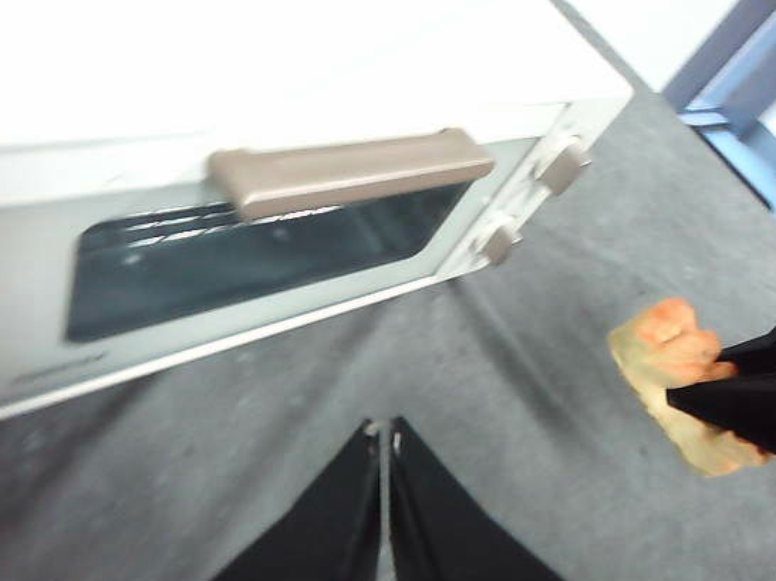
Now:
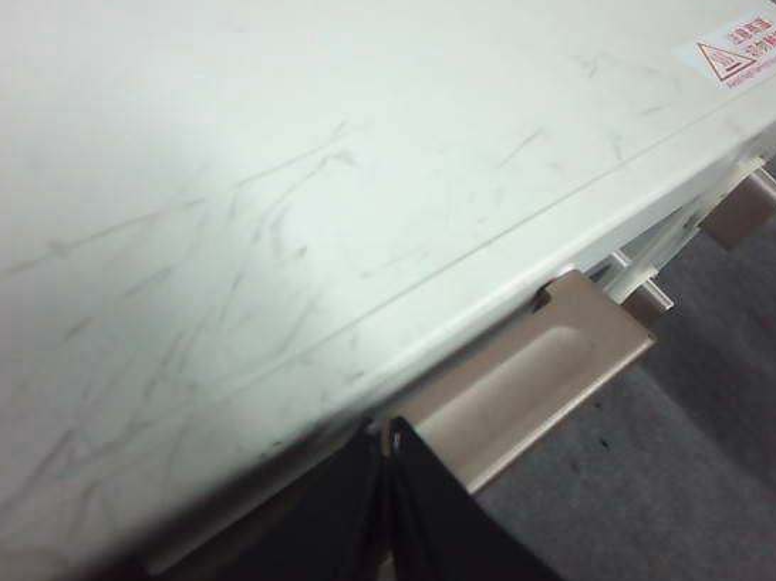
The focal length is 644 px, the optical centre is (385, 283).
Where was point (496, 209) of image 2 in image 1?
[427, 78]
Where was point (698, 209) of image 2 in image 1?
[539, 158]
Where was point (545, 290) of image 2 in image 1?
[444, 128]
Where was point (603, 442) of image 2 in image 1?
[461, 349]
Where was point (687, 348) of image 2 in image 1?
[530, 311]
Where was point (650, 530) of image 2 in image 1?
[483, 406]
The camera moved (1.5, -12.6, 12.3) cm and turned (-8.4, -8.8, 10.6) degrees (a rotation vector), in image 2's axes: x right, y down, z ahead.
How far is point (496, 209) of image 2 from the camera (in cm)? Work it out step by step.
Same point in image 1: (427, 78)
Lens distortion: small
With the camera's turn undone = (427, 78) rotated by (8.4, 8.8, -10.6) degrees = (482, -51)
Shift in y = -51 - 209 = -260 px
Pixels from centre = -51 - 283 = -334 px
Depth = (focal length · move down - pixels from centre · move ahead) / shift = (644 · (-12.6) - (-334) · 12.3) / (-260) = (-8114.4 - (-4108.2)) / (-260) = -4006.2 / (-260) = 15.4 cm
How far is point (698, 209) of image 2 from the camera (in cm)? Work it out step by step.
Same point in image 1: (539, 158)
Lens distortion: small
With the camera's turn undone = (539, 158) rotated by (8.4, 8.8, -10.6) degrees = (620, 9)
Shift in y = 9 - 209 = -200 px
Pixels from centre = 9 - 283 = -274 px
Depth = (focal length · move down - pixels from centre · move ahead) / shift = (644 · (-12.6) - (-274) · 12.3) / (-200) = (-8114.4 - (-3370.2)) / (-200) = -4744.2 / (-200) = 23.7 cm
